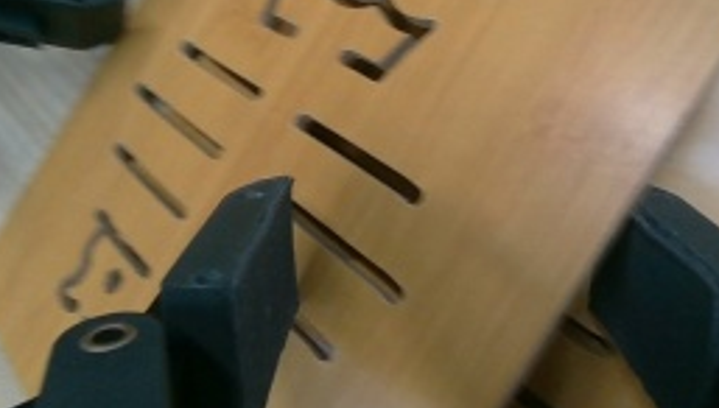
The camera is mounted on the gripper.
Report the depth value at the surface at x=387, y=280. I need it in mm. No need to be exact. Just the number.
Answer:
112
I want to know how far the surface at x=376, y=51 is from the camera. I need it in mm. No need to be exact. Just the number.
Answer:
119
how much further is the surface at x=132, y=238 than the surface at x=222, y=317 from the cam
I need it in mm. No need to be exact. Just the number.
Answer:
73
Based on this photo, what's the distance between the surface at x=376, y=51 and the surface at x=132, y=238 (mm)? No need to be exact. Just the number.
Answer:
70
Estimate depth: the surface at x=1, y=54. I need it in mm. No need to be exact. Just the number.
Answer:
195
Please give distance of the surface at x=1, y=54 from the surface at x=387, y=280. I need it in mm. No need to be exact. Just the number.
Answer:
156
